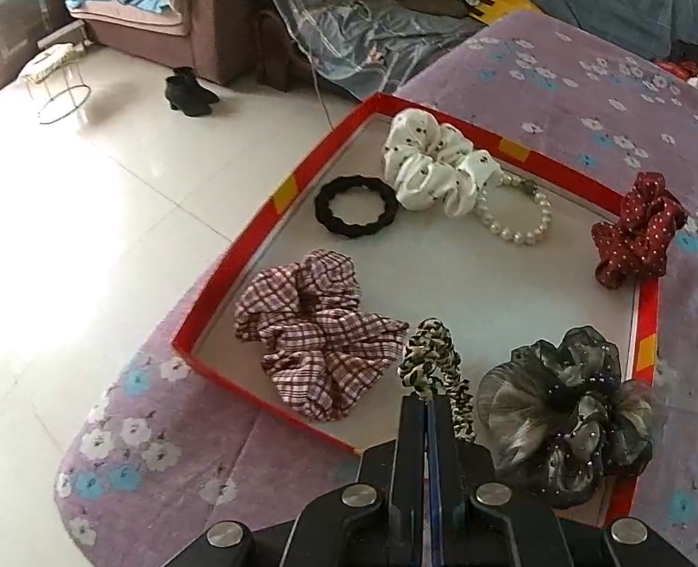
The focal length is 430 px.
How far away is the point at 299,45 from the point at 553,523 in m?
1.661

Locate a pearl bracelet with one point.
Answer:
(516,217)

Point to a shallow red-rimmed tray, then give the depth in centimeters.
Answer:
(645, 318), 24.8 centimeters

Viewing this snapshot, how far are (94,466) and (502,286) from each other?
28.4 cm

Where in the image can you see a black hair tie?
(355, 206)

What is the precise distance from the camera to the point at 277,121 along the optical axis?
5.280 feet

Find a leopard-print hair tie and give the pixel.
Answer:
(433, 364)

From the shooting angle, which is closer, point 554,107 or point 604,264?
point 604,264

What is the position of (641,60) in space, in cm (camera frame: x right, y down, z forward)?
(46.2, -38.1, 52.2)

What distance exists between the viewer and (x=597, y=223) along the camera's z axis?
0.305 metres

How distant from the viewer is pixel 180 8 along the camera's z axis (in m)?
1.441

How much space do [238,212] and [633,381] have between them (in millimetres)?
1291

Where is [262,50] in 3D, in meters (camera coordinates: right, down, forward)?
(-0.406, -0.984, 1.638)

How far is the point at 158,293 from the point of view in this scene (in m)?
1.191

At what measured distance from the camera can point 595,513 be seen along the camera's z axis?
19.2 cm

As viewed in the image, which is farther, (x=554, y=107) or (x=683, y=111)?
(x=683, y=111)

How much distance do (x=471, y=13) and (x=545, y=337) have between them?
147.4 centimetres

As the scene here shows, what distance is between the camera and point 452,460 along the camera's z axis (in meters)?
0.087

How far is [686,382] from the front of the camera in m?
0.239

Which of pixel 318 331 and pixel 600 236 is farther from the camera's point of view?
pixel 600 236

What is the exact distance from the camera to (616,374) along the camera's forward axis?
0.200 meters
